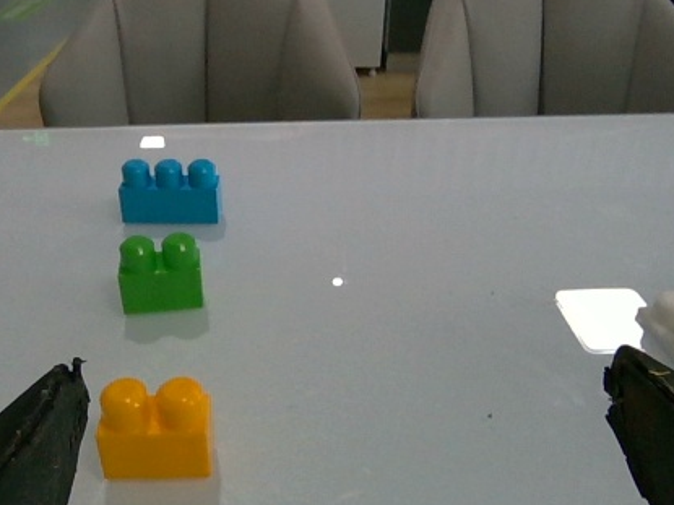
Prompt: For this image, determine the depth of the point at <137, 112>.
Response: 40.4 in or so.

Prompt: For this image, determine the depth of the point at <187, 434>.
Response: 14.4 in or so.

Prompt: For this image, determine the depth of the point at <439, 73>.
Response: 37.7 in or so.

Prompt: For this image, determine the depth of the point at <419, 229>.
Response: 25.4 in or so.

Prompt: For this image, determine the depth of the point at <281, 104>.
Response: 39.5 in or so.

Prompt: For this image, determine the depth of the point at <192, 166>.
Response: 23.9 in or so.

